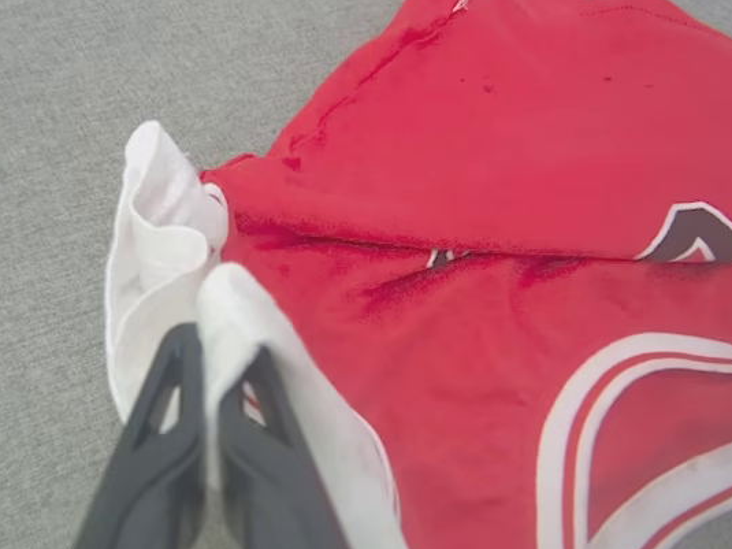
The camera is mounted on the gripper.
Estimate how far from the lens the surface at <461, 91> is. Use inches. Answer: About 12.4 in.
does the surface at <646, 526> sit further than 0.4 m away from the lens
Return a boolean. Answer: False
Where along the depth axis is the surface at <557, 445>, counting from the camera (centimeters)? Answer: About 22.8 cm.
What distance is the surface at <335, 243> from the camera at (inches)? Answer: About 9.4 in.
